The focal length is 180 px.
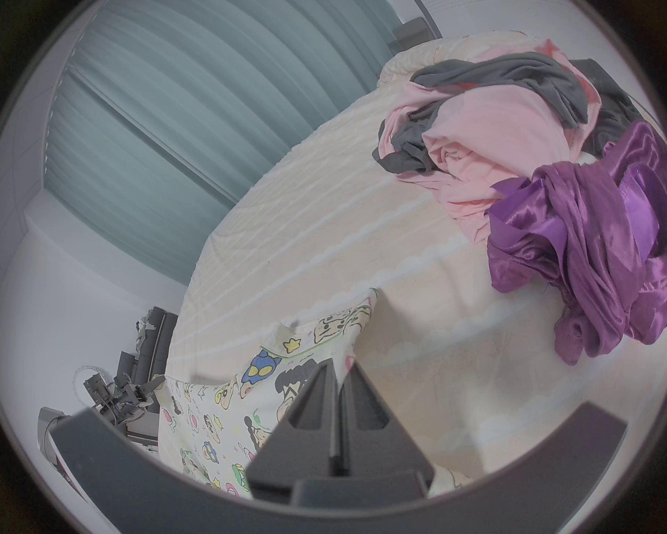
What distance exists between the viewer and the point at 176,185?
41.78 inches

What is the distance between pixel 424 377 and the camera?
117 mm

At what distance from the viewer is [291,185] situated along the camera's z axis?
517 mm

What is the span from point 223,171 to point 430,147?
4.673 feet

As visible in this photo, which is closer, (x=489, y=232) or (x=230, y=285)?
(x=489, y=232)

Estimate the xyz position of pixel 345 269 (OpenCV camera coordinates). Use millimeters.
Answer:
(16, 3, 221)

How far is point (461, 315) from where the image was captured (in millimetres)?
122

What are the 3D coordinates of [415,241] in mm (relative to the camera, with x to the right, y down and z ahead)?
(88, -28, 180)

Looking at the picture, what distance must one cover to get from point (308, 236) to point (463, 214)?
0.767 feet

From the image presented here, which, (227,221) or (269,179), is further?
(227,221)

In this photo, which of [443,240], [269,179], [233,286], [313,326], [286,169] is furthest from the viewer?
[269,179]

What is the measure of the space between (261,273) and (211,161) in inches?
49.05

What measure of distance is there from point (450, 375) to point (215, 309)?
1.727 feet

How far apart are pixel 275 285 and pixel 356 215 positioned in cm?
17.8

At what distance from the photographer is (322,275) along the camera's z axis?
24.1cm

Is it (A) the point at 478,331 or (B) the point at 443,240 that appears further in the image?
(B) the point at 443,240

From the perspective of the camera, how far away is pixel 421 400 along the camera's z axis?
0.359 ft

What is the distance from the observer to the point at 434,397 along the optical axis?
105 mm

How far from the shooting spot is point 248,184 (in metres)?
1.209

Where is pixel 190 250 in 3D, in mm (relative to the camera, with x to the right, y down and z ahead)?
(-1478, -171, 1556)

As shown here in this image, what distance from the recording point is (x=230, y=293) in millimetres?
411

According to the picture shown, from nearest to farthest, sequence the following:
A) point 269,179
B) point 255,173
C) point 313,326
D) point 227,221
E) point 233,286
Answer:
point 313,326, point 233,286, point 269,179, point 227,221, point 255,173

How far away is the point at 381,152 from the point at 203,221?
167.2cm
